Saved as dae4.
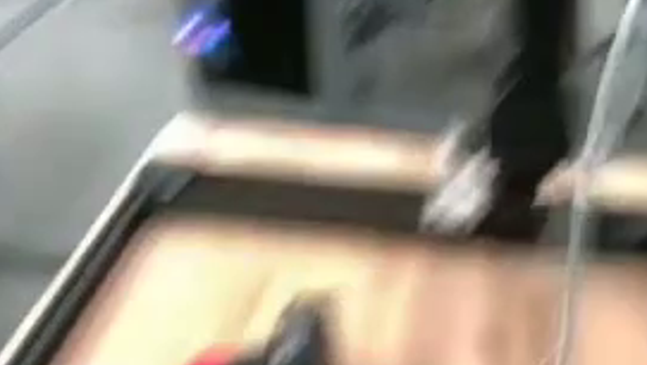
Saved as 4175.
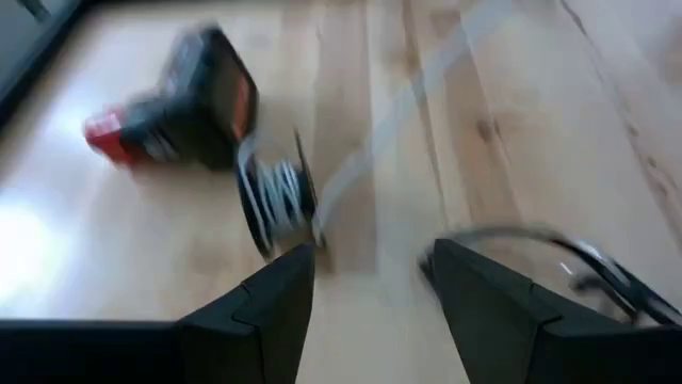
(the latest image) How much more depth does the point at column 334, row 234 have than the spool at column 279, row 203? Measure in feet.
0.1 feet

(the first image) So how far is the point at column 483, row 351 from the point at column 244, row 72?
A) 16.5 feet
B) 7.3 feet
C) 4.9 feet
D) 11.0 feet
B

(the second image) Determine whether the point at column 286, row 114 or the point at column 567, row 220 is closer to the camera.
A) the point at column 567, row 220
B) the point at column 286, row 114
A

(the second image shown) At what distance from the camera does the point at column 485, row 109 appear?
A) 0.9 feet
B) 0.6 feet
A

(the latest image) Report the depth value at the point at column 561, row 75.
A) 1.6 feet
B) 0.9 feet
B

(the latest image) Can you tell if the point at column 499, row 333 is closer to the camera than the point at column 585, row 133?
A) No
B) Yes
B

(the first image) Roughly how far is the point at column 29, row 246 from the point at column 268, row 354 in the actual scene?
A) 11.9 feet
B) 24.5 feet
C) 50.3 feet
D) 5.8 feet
D

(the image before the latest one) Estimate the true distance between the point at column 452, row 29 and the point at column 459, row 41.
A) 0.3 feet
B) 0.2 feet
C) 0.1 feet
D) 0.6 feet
A

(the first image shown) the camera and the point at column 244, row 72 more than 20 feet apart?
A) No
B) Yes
A

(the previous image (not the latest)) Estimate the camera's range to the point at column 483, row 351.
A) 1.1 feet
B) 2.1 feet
B

